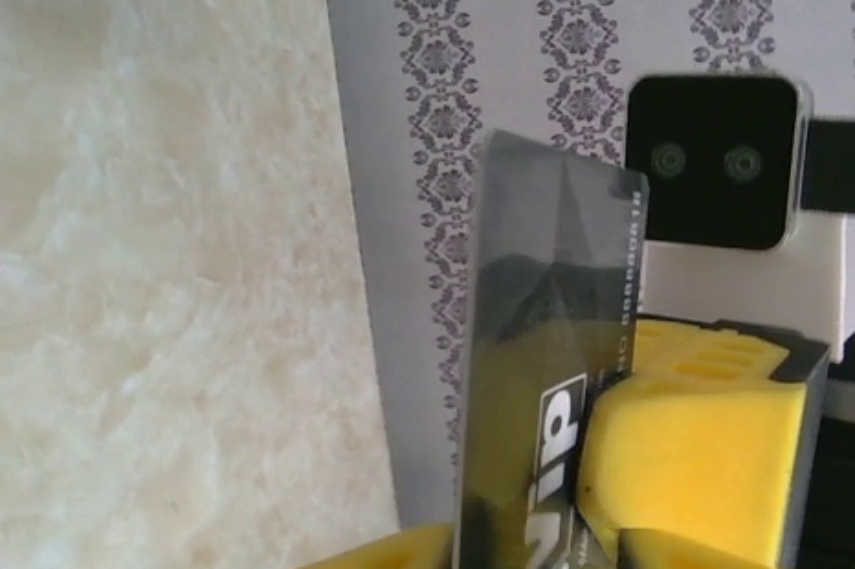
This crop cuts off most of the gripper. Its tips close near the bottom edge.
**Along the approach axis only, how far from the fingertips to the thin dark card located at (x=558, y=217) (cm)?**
0.6cm along the approach axis.

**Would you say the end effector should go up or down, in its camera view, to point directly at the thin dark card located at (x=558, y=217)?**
Up in the wrist-cam view.

